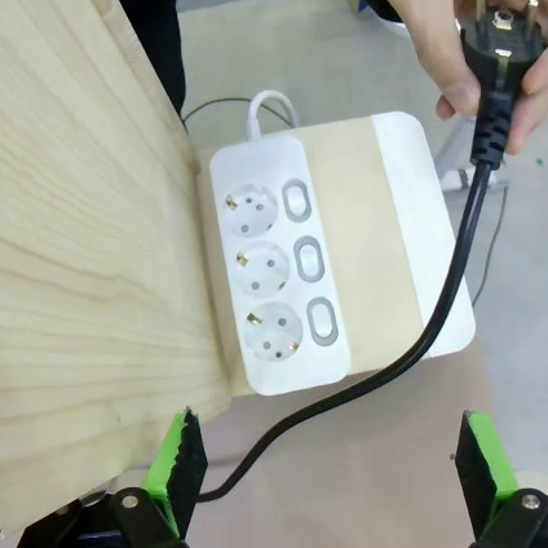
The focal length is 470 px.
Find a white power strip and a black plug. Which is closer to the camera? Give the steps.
White power strip: pixel (282, 287), depth ≈ 30.2 cm
Black plug: pixel (504, 42), depth ≈ 18.8 cm
Compare the depths: 18.8 < 30.2
Closer: black plug
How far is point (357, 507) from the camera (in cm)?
36.4
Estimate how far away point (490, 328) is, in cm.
130.1
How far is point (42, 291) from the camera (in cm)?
10.2
